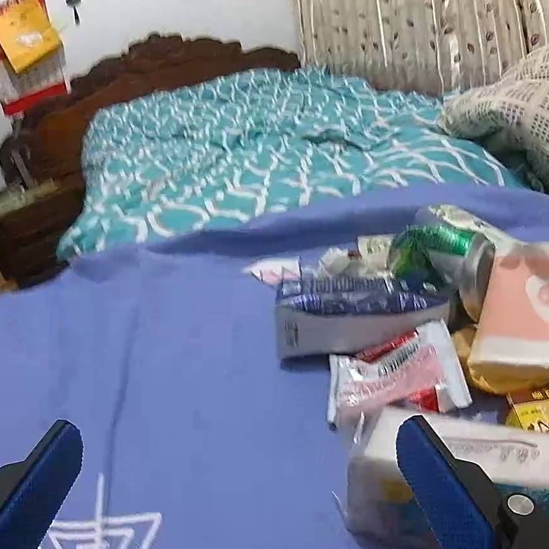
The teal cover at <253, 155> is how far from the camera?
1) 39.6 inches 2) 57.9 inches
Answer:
1) 39.6 inches
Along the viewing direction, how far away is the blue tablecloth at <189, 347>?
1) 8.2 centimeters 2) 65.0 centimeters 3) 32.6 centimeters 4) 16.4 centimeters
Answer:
3) 32.6 centimeters
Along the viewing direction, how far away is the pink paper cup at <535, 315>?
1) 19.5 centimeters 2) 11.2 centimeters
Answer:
1) 19.5 centimeters
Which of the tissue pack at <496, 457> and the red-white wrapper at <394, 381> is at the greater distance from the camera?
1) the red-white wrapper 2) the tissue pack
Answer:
1) the red-white wrapper
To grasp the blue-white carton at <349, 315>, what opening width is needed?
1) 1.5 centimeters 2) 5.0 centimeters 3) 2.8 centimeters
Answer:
2) 5.0 centimeters
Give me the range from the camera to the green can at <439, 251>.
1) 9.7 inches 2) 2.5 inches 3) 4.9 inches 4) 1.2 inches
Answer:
1) 9.7 inches
